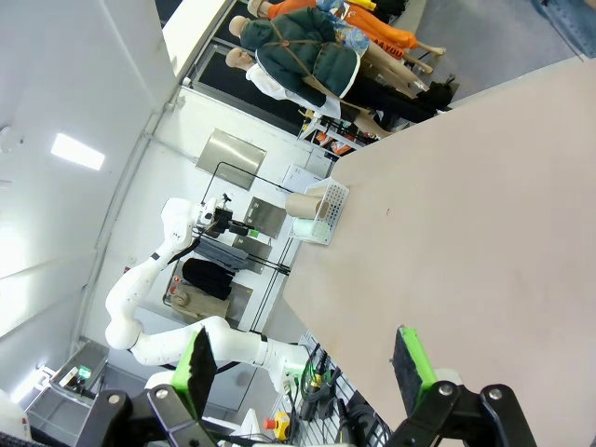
How far away from the viewer does the spot at (x=80, y=268) sit? [meters] No need to be exact. Digits only.

3.6

How far away from the viewer does the spot at (x=143, y=198) sit? [meters] No need to be exact. Digits only.

4.2

How far away from the viewer does the spot at (x=357, y=30) sit? [meters] No need to be exact. Digits only.

2.1

How far away from the viewer does the spot at (x=145, y=219) sit? [meters] No need to be exact. Digits only.

4.2

How far away from the viewer does the spot at (x=65, y=194) sit? [meters] No need to be exact. Digits only.

2.5

How far away from the viewer does the spot at (x=277, y=103) sit? [meters] No need to be exact. Digits only.

4.4

